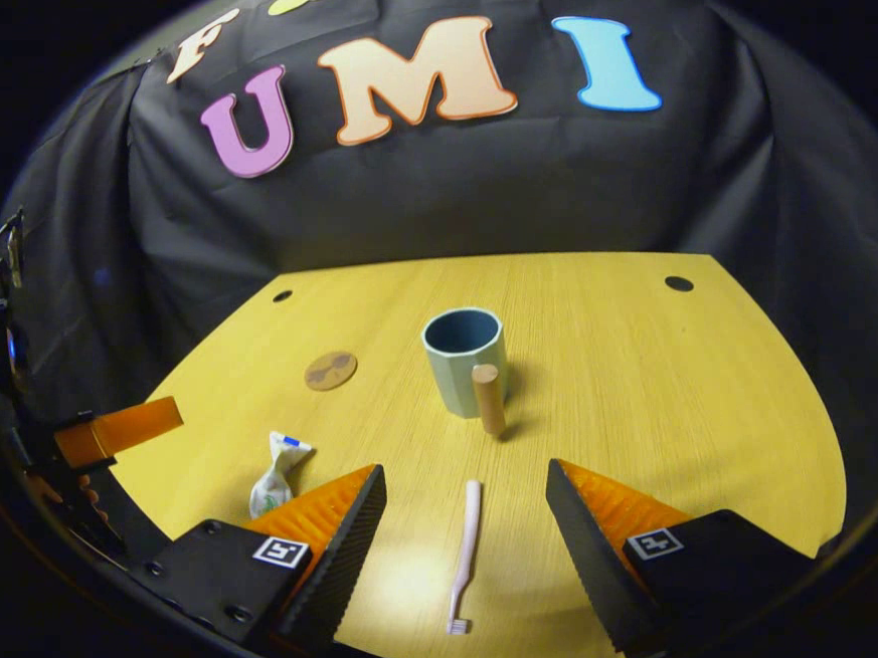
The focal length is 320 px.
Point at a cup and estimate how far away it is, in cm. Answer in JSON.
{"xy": [465, 361], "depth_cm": 27.6}
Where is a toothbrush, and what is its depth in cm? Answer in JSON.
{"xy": [465, 556], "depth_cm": 19.3}
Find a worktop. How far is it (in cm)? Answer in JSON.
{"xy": [673, 412], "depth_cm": 27.0}
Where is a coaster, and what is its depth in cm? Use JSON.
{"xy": [331, 369], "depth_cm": 43.2}
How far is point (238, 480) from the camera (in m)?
0.270
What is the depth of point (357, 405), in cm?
36.7
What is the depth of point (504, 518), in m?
0.223
